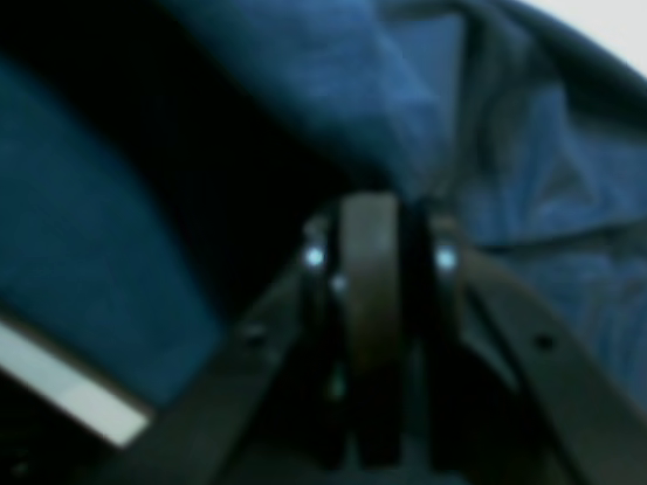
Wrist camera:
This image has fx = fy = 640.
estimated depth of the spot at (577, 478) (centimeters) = 6
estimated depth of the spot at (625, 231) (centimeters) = 22
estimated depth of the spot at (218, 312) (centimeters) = 22
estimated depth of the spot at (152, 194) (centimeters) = 23
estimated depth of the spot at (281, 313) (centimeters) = 9
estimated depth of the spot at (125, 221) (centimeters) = 23
